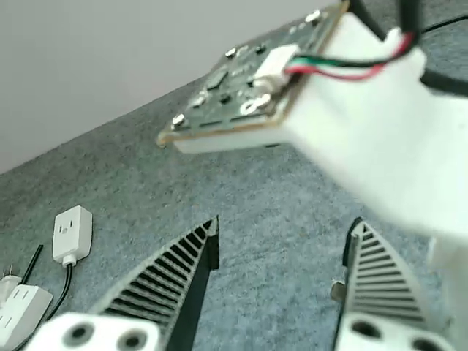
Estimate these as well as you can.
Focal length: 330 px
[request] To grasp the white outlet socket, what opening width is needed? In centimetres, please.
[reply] 3.7 cm
